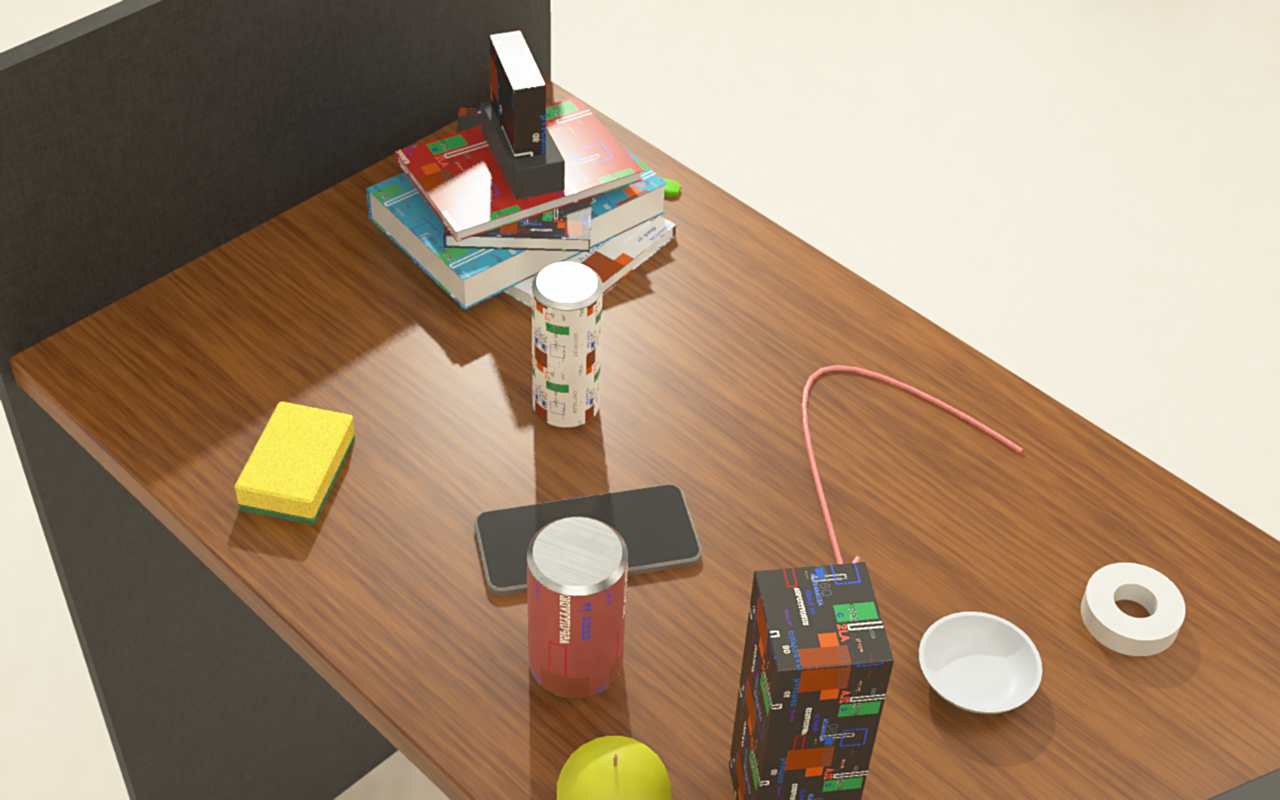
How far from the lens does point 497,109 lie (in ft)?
4.83

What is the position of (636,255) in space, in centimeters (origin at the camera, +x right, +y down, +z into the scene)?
(-0.3, -12.5, 149.9)

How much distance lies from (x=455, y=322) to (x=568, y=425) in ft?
0.52

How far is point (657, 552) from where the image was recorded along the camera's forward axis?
1274 mm

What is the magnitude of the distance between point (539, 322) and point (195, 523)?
296 millimetres

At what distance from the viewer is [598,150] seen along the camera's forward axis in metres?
1.51

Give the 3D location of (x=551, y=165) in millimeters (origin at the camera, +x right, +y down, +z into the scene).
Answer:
(-74, -195, 1441)

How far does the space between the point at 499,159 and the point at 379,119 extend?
157 mm

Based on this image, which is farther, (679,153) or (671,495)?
(679,153)

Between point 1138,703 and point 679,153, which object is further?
point 679,153

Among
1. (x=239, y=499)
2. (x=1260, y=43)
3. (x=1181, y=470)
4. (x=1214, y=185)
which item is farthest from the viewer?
(x=1260, y=43)

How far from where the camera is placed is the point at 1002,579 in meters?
1.28

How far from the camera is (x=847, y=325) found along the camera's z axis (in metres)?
1.47

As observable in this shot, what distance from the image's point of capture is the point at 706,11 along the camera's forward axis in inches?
136.33

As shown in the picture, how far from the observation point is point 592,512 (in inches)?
51.13

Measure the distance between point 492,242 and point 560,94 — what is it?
0.29m

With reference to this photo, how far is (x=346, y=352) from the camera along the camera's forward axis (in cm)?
142.1
